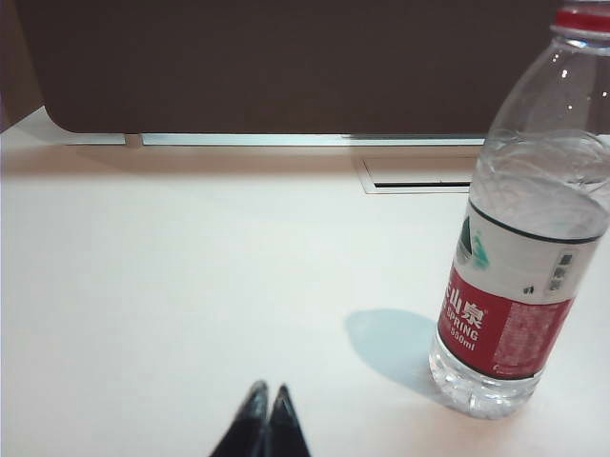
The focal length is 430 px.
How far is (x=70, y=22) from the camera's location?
51.0 centimetres

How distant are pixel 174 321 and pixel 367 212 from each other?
0.775 ft

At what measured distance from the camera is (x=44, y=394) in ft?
0.866

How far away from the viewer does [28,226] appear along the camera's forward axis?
42.9cm

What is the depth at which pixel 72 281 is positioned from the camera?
358mm

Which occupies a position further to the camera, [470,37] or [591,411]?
[470,37]

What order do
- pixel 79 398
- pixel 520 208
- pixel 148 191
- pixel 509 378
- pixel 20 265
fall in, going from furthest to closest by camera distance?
1. pixel 148 191
2. pixel 20 265
3. pixel 79 398
4. pixel 509 378
5. pixel 520 208

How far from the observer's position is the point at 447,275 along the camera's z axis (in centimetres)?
37.7

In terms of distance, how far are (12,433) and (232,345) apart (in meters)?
0.132

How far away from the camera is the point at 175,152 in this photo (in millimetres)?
596

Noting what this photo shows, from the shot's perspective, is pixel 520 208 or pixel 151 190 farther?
pixel 151 190

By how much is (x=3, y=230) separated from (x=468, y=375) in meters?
0.432

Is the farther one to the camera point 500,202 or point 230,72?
point 230,72

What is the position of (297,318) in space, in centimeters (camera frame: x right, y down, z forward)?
(-1.1, 6.7, 32.6)

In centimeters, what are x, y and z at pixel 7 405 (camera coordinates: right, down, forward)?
(-18.2, 10.5, 25.7)

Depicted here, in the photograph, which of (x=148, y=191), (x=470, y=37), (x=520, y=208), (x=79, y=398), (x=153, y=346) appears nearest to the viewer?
(x=520, y=208)

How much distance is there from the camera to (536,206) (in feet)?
0.617

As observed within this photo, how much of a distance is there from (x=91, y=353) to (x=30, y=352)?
1.64 inches

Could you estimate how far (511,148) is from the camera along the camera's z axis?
7.44 inches

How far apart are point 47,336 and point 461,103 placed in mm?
556

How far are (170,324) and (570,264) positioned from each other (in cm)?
25.9

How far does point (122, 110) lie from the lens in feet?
1.898

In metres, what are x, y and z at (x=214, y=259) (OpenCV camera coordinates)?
(-0.088, 0.027, 0.389)
